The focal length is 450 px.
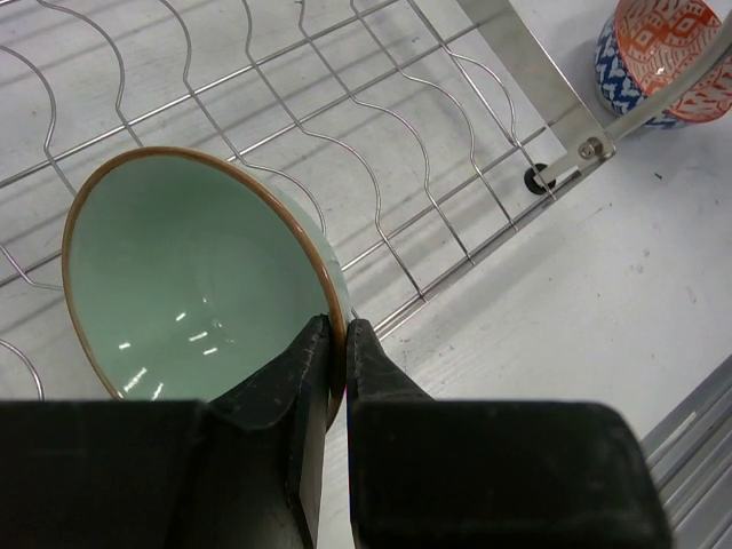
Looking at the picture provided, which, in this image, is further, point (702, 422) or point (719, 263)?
point (719, 263)

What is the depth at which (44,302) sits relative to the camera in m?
0.240

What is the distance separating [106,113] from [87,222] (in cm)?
13.8

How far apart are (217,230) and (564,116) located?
232mm

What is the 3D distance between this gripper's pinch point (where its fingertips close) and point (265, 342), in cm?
5.0

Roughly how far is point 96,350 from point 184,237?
0.057m

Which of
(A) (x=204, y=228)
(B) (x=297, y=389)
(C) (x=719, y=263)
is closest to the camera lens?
(B) (x=297, y=389)

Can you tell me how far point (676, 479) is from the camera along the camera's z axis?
1.079ft

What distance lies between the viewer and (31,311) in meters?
0.237

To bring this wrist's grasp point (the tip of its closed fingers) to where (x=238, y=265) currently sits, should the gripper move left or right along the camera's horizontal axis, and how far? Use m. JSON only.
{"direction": "left", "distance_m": 0.042}

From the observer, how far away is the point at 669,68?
377mm

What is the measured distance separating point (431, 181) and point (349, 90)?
85mm

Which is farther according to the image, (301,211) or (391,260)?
(391,260)

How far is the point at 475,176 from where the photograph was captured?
0.327 metres

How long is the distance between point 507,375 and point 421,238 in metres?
0.110

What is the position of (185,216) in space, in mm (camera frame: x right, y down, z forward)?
(-66, -24, 172)

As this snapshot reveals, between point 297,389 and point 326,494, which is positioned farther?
point 326,494

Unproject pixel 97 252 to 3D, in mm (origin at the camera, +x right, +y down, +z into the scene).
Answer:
(-100, -10, 172)

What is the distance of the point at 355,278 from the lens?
0.947 feet

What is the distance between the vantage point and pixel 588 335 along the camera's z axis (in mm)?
327

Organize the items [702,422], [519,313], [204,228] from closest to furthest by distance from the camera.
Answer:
[204,228] → [519,313] → [702,422]

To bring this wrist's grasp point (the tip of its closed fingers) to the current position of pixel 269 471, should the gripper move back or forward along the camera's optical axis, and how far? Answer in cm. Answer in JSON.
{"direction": "back", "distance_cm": 9.7}

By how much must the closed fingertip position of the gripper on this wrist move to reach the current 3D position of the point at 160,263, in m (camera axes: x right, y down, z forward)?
(-0.075, -0.023, 0.033)

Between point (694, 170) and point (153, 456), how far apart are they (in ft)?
1.589

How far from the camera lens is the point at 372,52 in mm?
325

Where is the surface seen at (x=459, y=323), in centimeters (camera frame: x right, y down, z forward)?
(6.8, 3.0, 30.2)

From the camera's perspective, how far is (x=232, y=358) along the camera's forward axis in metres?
0.190
